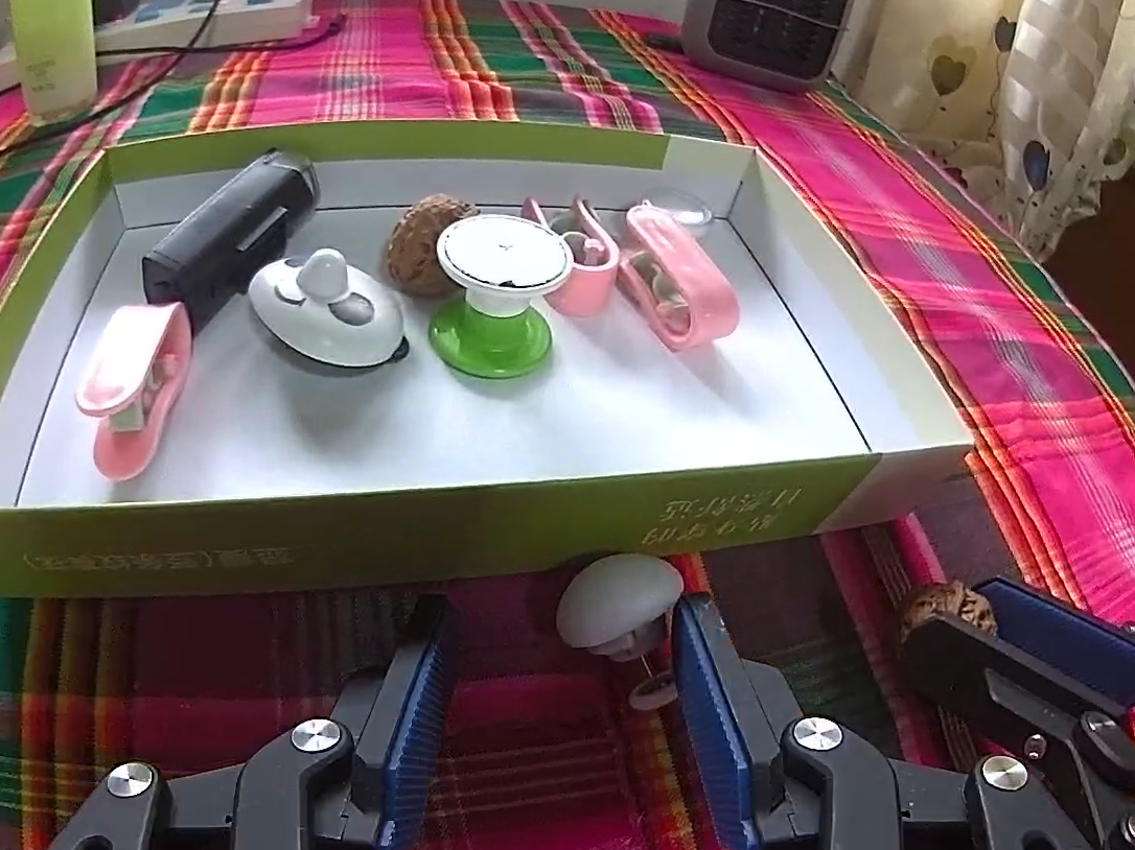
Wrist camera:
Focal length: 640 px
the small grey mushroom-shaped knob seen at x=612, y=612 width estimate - 0.8 inches
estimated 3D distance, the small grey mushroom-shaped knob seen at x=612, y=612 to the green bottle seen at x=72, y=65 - 14.8 inches
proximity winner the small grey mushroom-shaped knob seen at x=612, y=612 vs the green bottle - the small grey mushroom-shaped knob
